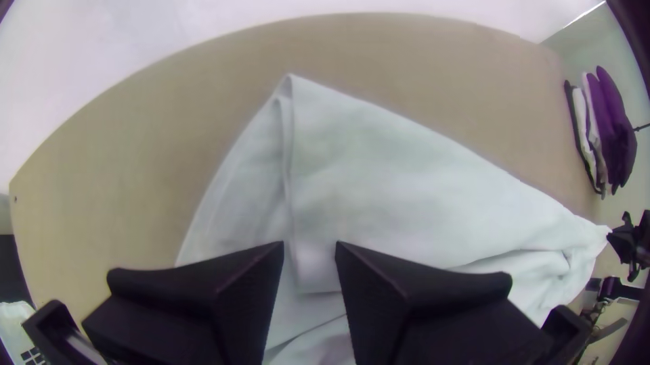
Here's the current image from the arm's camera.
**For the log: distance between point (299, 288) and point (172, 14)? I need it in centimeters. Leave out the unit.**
26.5

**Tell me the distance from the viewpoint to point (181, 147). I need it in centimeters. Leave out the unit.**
12.1

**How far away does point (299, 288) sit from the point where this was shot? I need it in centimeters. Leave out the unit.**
11.6

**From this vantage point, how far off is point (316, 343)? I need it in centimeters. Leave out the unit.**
11.3

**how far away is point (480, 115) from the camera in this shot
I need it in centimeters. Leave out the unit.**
16.0

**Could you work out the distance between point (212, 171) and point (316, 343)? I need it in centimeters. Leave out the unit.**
11.5

